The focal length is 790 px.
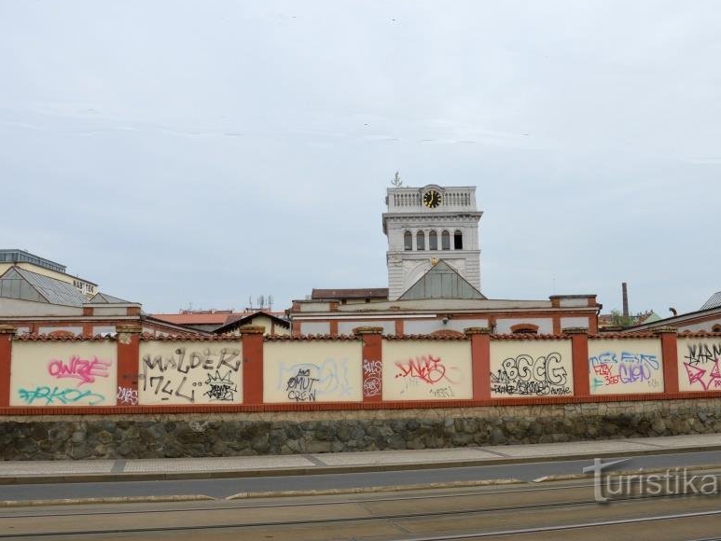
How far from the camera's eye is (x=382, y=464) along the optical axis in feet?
54.7

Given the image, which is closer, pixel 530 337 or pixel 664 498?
pixel 664 498

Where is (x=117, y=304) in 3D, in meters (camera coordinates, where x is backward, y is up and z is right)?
(-43.20, -1.85, -13.18)

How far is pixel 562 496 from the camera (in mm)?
11893

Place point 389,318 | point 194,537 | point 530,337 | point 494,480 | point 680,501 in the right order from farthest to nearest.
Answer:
point 389,318
point 530,337
point 494,480
point 680,501
point 194,537

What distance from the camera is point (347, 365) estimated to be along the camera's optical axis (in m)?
19.9

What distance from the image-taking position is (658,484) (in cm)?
1252

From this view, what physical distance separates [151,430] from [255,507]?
7.81 meters

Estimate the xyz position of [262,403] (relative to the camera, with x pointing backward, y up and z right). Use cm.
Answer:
(-1917, -321, -236)

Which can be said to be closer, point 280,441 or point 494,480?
point 494,480

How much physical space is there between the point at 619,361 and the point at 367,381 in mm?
7160

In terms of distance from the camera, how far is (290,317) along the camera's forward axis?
140 feet

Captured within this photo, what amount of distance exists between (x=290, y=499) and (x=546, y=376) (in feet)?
34.8

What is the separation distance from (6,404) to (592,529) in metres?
14.0

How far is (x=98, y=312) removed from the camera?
140 ft

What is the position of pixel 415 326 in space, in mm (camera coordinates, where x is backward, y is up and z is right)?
(-41323, -2942, 2865)

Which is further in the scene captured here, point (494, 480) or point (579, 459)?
point (579, 459)

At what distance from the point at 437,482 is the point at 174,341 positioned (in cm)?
795

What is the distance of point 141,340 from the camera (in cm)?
1903

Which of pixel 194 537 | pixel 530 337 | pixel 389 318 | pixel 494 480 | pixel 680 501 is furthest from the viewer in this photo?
pixel 389 318

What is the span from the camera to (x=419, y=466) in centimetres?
1665

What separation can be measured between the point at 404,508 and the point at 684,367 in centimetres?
1391

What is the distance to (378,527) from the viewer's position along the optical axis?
9.74 meters
